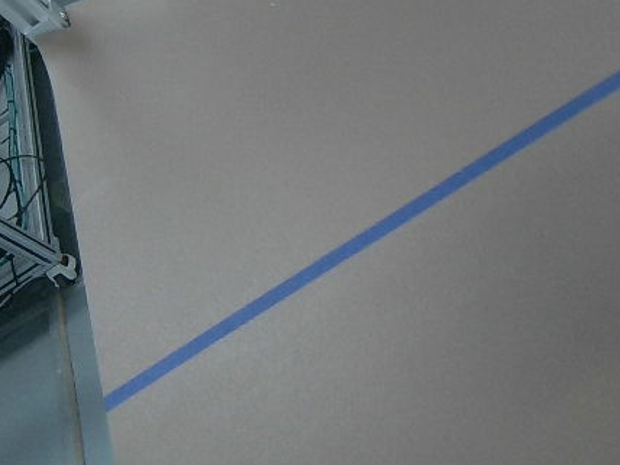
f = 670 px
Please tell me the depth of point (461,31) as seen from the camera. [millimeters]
It's about 409 millimeters away.
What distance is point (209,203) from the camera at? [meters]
The camera is 0.442 meters from point (209,203).
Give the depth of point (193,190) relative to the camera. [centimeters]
The depth is 45.4 centimeters.
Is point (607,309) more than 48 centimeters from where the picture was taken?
No
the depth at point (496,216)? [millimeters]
About 342 millimeters.
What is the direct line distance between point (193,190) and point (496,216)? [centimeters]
Best guess: 20.7 centimeters.
